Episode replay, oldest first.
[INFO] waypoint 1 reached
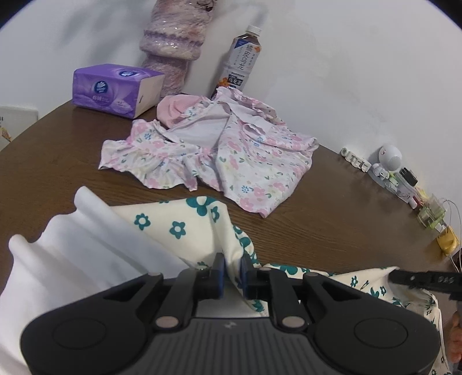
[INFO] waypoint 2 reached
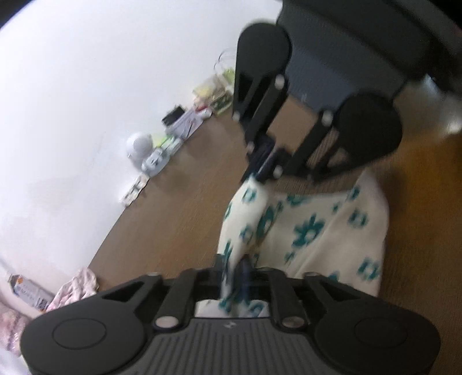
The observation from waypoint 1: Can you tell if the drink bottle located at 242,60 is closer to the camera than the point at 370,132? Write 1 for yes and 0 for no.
1
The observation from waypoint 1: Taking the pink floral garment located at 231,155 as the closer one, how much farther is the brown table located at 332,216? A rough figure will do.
Around 6 cm, I think.
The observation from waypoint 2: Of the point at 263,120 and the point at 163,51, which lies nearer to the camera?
The nearer one is the point at 263,120.
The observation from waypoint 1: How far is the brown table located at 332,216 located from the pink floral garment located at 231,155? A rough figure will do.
~18 cm
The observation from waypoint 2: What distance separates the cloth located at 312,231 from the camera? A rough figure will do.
15 cm.
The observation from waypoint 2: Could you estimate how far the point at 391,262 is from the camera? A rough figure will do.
11 cm from the camera.
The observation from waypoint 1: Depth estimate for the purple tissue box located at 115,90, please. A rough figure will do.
Roughly 25 cm.
